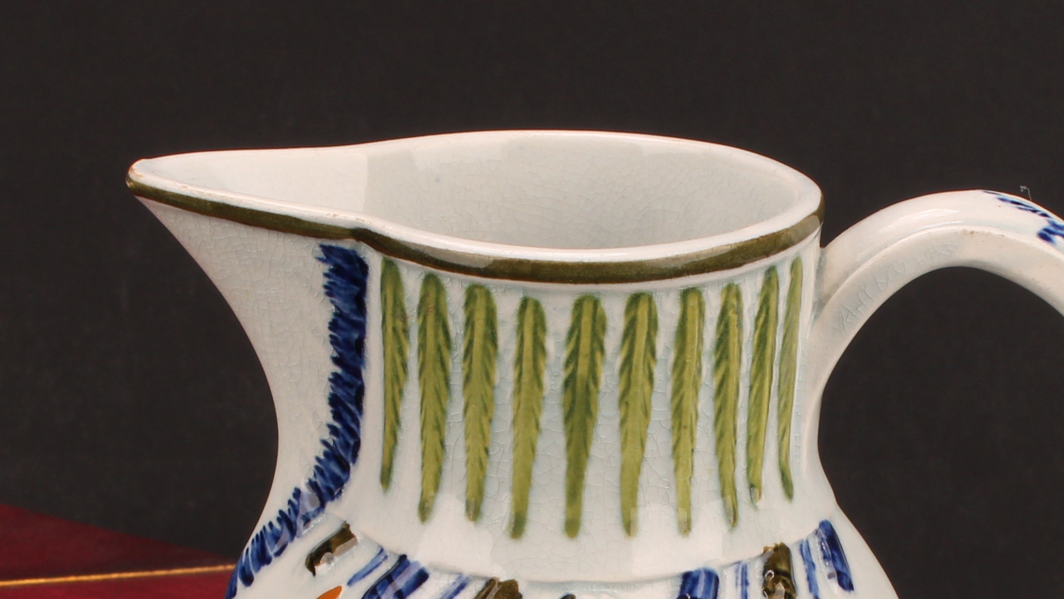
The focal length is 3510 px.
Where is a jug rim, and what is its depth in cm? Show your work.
Pixel: (470, 253)
Edges: (127, 182), (819, 212)
Size in pixels = √((819 − 127)² + (212 − 182)²) = 693 px
True size ≈ 8.6 cm
Depth = focal length × true size ÷ size in pixels = 3510 × 8.6 ÷ 693 = 43.6 cm
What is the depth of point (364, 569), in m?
0.436
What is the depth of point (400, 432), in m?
0.433
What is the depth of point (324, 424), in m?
0.443
